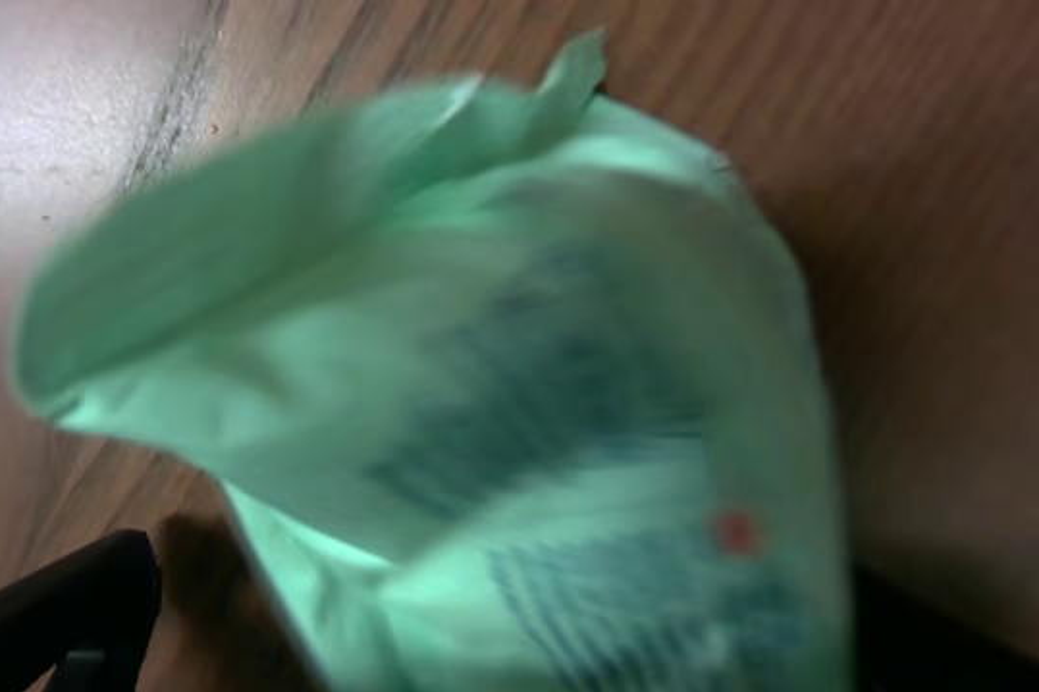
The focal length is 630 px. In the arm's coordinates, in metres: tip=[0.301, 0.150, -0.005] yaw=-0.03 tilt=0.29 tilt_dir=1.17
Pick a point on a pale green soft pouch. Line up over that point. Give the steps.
Pale green soft pouch: pixel (504, 374)
Where the gripper would land: (448, 543)
Offset right in the image ≈ 0.004 m
Offset up in the image ≈ 0.033 m
Image right, in the arm's axes = (cos(yaw), sin(yaw)) = (cos(-0.03), sin(-0.03)) = (1.000, -0.030)
Image up, in the arm's axes = (-sin(yaw), cos(yaw)) = (0.030, 1.000)
Move = offset right × image right + offset up × image up = 0.004 × (1.000, -0.030) + 0.033 × (0.030, 1.000) = (0.005, 0.033) m
Target = tip + move = (0.301, 0.150) + (0.005, 0.033) = (0.306, 0.183) m
Distance to move = √(0.005² + 0.033²) = 0.033 m
Lined up before moving (within 0.02 m)? 0.033 ≥ 0.02, so no
